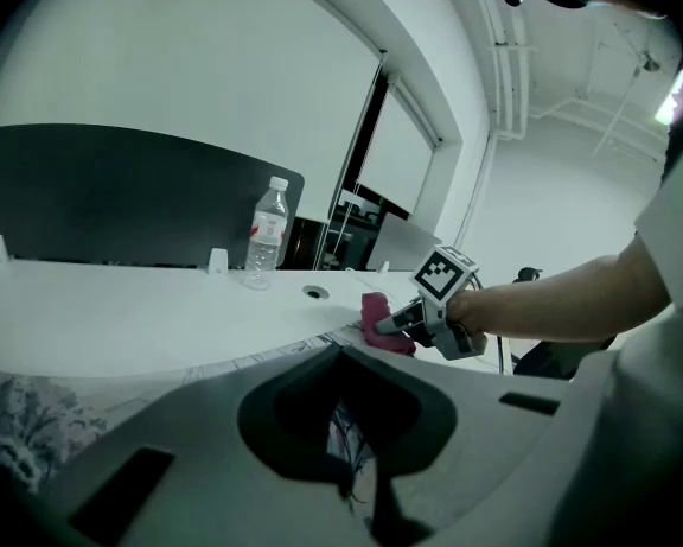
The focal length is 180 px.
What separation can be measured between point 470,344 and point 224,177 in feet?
1.64

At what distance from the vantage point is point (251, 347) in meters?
0.23

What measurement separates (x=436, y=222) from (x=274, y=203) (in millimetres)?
1254

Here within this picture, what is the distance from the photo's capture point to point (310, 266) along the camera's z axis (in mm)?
839

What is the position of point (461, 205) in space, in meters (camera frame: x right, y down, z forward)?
(1.264, -0.691, 1.588)

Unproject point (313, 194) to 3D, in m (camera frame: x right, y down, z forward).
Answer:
(-0.106, -0.301, 0.634)

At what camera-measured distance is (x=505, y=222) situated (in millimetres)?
1737

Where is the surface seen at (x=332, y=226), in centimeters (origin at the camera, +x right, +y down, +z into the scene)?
(-4.4, -23.2, 85.3)

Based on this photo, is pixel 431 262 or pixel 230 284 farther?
pixel 230 284

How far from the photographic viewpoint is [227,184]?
0.925ft

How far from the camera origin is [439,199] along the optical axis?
1.18m

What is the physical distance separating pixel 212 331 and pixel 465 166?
1929mm

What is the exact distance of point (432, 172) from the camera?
3.887 ft

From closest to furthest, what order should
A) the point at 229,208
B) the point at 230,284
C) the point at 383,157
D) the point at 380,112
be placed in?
1. the point at 229,208
2. the point at 230,284
3. the point at 380,112
4. the point at 383,157

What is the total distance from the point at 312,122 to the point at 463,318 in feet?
2.27

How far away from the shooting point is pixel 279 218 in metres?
0.31

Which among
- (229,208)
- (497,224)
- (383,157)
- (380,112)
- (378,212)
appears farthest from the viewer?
(497,224)

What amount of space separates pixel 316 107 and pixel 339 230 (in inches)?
22.17

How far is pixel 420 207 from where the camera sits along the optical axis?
127.6 cm

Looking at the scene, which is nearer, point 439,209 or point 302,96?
point 302,96

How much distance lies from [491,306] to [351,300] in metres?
0.31

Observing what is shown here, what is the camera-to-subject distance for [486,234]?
1897 millimetres

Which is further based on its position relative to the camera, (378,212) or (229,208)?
(378,212)
